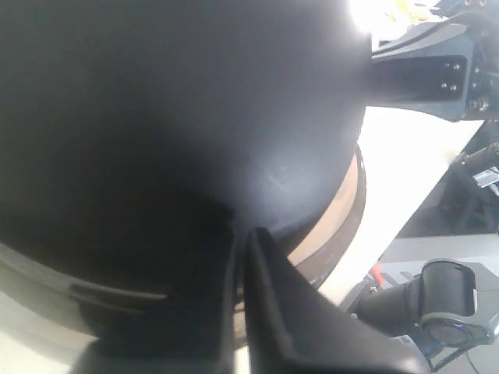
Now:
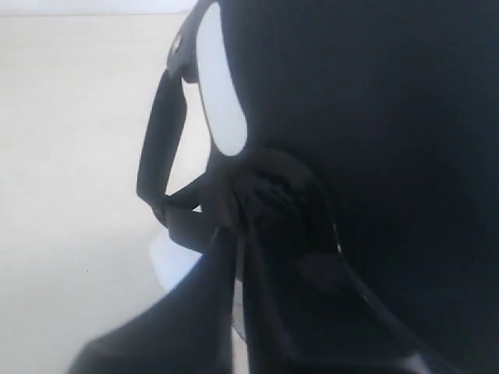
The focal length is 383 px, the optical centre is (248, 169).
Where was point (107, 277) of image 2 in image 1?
out of view
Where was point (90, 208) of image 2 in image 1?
out of view
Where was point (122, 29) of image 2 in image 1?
out of view
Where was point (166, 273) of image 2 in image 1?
out of view
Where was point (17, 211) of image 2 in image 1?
out of view
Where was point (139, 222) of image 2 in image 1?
out of view
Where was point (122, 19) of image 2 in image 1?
out of view
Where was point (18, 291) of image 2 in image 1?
out of view
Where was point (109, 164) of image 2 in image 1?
out of view
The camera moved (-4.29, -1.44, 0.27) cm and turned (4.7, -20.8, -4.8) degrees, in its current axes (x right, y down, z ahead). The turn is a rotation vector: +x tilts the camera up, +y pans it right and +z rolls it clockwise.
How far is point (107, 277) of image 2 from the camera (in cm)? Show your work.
In image 1: out of view, so can't triangulate
Depth ≈ 40.2 cm
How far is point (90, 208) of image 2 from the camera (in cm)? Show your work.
In image 1: out of view, so can't triangulate
Depth ≈ 43.6 cm
